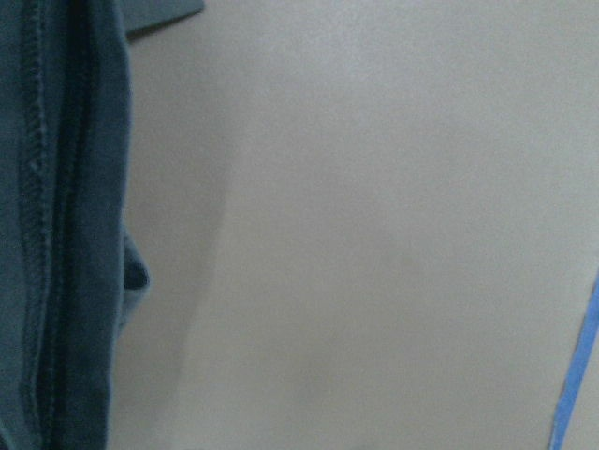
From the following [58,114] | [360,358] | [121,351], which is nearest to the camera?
[58,114]

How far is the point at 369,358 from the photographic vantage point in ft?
0.597

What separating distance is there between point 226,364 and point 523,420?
5.62 inches

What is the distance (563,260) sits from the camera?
0.199m

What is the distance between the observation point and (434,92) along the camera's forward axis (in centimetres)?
17.6

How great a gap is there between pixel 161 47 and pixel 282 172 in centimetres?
6.1

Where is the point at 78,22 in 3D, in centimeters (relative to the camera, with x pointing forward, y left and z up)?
(13.6, 7.0, 6.3)

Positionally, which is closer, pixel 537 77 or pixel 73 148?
pixel 73 148

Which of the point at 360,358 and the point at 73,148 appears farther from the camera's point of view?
the point at 360,358

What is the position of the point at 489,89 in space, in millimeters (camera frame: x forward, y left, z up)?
(182, -79, 56)

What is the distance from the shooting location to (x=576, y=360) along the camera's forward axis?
0.206m

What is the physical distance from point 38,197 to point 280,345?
0.330ft

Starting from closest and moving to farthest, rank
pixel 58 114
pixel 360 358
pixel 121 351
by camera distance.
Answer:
pixel 58 114 < pixel 121 351 < pixel 360 358

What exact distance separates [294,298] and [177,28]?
108 mm

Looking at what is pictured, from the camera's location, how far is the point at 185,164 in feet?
0.516

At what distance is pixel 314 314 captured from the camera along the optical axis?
0.175 meters

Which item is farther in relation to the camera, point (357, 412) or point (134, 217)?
point (357, 412)

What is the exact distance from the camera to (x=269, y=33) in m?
0.159

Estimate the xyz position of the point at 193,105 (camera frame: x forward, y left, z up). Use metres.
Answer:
(0.156, 0.039, 0.042)

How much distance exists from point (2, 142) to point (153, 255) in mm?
59

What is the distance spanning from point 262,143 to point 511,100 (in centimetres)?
10.9

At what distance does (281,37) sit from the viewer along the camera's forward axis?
16.0cm

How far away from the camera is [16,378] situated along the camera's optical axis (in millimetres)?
144
